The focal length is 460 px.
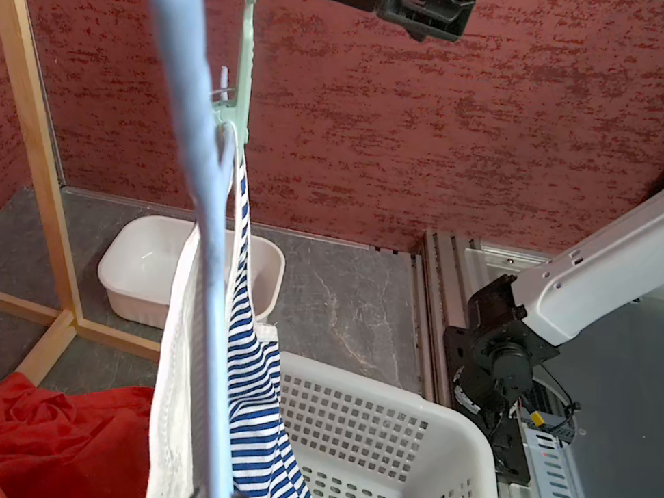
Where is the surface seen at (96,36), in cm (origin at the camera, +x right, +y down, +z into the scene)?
(-38.7, -33.0, 69.6)

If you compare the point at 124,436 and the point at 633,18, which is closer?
the point at 124,436

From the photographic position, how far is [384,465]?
0.501 m

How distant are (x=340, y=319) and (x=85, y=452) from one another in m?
0.387

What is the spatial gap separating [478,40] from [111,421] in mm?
649

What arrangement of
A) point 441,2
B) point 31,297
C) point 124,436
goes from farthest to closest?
point 31,297
point 124,436
point 441,2

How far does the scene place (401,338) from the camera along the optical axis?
68.4cm

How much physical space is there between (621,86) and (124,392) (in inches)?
29.39

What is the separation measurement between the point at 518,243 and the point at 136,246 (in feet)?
2.100

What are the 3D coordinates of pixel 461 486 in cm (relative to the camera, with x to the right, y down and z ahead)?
(10.9, 19.9, 44.7)

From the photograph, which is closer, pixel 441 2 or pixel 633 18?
pixel 441 2

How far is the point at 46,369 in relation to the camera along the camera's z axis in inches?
19.57

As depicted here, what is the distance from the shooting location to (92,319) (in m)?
0.581

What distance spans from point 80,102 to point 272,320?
1.701ft

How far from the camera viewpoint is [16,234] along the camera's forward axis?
2.193ft

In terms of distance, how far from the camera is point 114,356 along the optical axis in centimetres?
54.9

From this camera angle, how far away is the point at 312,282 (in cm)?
73.1

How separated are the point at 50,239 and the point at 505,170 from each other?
26.52 inches

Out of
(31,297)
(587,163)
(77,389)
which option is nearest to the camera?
(77,389)

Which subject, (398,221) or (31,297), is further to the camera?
(398,221)

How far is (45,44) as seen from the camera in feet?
2.306

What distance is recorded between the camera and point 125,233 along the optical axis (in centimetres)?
63.2

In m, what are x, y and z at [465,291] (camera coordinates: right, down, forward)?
(0.192, 0.063, 0.778)
